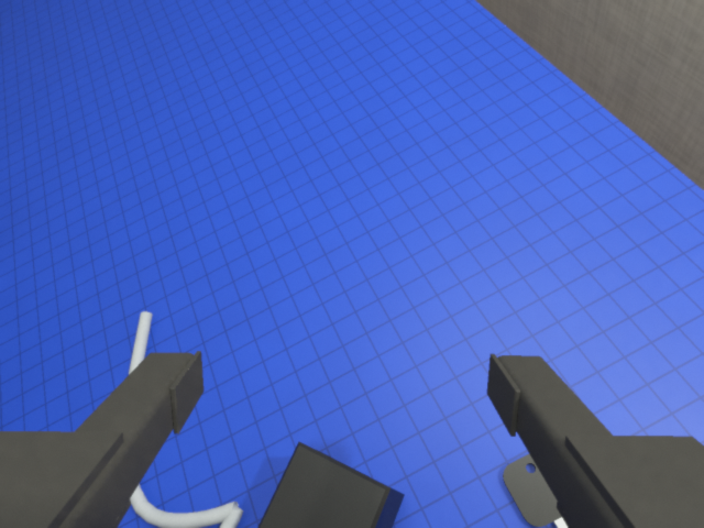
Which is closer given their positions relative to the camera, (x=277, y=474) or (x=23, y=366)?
(x=277, y=474)

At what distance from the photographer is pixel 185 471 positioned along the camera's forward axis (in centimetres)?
24.2

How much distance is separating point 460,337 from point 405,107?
0.168 meters

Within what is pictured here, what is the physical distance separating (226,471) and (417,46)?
1.010 feet

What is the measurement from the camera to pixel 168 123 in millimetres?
378

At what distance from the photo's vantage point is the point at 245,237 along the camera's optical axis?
305 mm

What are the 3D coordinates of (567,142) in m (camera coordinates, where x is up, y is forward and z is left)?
(0.072, 0.284, -0.127)

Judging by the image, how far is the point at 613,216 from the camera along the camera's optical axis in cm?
25.5

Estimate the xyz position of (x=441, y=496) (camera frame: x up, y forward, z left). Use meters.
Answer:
(-0.102, 0.210, -0.039)

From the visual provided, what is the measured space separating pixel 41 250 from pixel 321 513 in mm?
286

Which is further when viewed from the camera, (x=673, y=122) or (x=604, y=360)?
(x=673, y=122)

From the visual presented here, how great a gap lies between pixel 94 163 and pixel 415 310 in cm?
28.4

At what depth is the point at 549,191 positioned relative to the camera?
0.270 metres

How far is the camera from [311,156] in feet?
1.068

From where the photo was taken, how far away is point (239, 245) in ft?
0.995

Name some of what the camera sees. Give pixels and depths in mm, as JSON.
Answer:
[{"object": "key", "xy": [531, 494], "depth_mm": 200}, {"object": "cube", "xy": [329, 495], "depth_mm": 182}]

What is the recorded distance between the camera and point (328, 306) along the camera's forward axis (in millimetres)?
268

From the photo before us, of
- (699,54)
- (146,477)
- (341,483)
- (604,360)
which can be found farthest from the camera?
(699,54)
